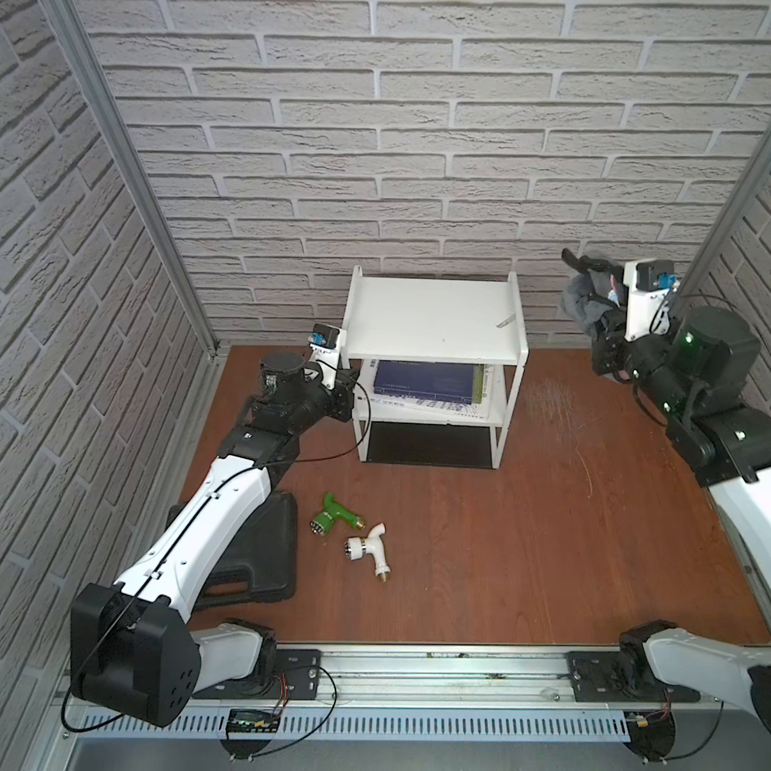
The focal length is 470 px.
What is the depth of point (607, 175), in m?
0.917
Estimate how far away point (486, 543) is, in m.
0.899
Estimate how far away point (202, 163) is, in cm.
90.0
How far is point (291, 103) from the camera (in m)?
0.818
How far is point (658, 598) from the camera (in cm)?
84.2
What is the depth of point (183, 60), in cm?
76.6
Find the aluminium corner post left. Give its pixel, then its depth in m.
(67, 18), 0.706 m
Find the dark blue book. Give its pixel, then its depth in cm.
(446, 381), 88.6 cm
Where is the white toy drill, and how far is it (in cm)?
(371, 543), 87.2 cm
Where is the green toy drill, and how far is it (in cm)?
(322, 523), 88.6 cm
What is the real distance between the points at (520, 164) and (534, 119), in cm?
8.2
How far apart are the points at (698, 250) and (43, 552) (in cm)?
136.0
